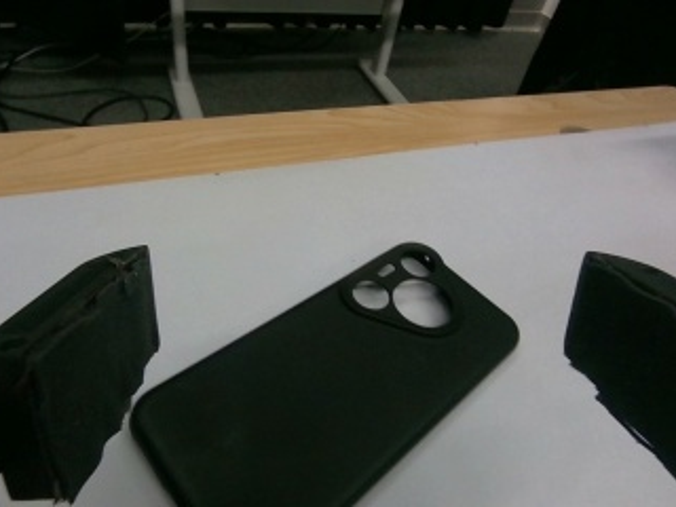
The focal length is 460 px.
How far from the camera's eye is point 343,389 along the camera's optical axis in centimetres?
18.2

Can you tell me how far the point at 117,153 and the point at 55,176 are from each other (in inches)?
1.67

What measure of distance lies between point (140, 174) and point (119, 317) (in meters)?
0.239

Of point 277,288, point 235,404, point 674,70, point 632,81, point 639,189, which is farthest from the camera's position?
point 632,81

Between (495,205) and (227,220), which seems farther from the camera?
(495,205)

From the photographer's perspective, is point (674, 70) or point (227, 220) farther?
point (674, 70)

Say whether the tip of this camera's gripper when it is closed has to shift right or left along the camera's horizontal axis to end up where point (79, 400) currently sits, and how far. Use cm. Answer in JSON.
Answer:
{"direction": "left", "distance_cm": 4.3}

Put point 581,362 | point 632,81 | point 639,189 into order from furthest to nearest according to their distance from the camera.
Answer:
point 632,81 > point 639,189 > point 581,362

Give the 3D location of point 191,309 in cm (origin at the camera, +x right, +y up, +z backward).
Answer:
(-6.7, -2.5, -20.6)

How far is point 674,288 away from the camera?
0.252 ft

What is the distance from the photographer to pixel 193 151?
12.53 inches

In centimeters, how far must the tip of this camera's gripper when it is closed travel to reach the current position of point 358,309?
9.7

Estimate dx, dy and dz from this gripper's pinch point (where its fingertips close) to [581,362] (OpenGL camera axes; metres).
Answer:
(0.043, -0.014, 0.023)

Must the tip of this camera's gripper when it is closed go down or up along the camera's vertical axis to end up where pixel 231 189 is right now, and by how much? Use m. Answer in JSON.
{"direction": "up", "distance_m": 0.046}

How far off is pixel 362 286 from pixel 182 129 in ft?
0.658

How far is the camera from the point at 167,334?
0.639 feet

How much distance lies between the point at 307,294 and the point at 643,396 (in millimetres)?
161

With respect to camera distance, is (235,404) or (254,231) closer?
(235,404)

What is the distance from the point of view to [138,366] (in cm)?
8.3

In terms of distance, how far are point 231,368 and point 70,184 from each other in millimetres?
176

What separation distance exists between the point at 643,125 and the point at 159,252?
441 mm

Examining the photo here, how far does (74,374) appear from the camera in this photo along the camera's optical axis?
0.212 ft

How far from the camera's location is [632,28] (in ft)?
3.710

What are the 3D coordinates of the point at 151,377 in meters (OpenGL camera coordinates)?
(-0.075, -0.050, -0.181)

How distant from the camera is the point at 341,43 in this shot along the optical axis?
6.693ft

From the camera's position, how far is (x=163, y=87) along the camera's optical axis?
1.546 metres

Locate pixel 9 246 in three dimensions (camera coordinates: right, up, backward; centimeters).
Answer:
(-15.8, 0.4, -21.2)
